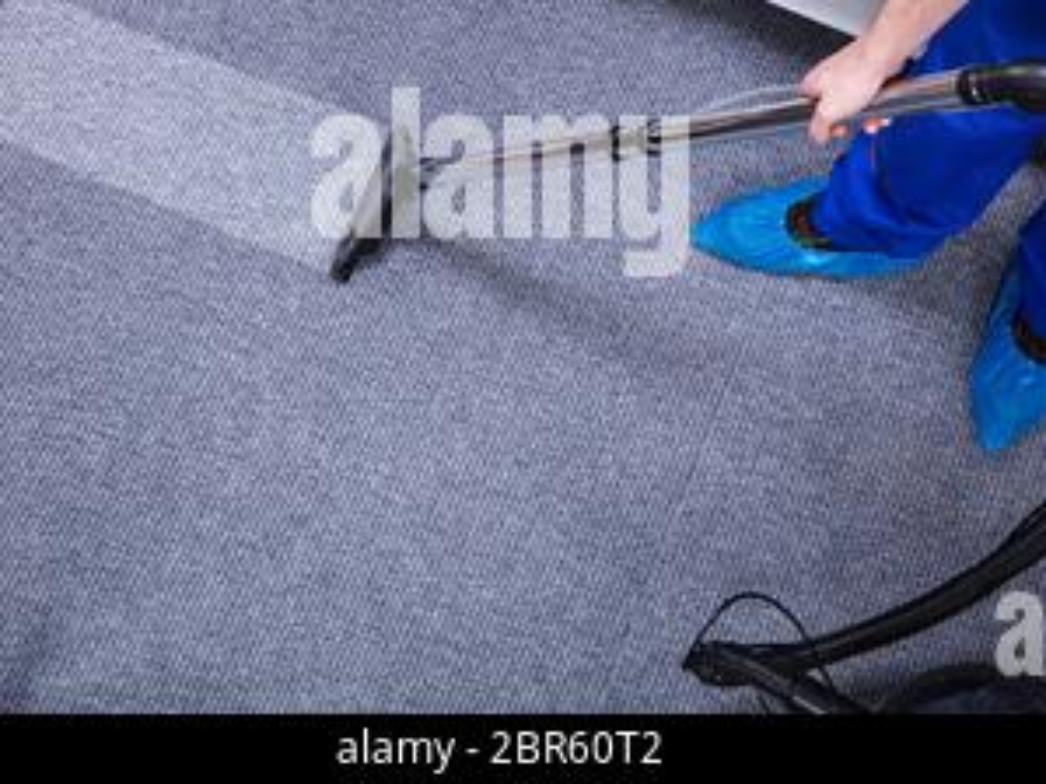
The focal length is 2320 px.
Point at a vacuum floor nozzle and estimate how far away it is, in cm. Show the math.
Pixel: (369, 218)
Edges: (344, 285), (393, 145)
Size in the image = sqrt((393 - 344)**2 + (285 - 145)**2) = 148 px
Real size ~ 20.5 cm
Distance from the camera = focal length * real size / size in the image = 2320 * 20.5 / 148 = 321.4 cm
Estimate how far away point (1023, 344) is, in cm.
319.5
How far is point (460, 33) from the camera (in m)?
3.414
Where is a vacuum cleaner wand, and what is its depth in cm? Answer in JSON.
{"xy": [711, 127], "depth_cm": 276.8}
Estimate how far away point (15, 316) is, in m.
3.229
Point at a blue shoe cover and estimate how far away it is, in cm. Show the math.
Pixel: (774, 239)
Edges: (701, 222), (914, 264)
Size in the image = sqrt((914 - 701)**2 + (264 - 222)**2) = 217 px
Real size ~ 30.8 cm
Distance from the camera = focal length * real size / size in the image = 2320 * 30.8 / 217 = 329.3 cm
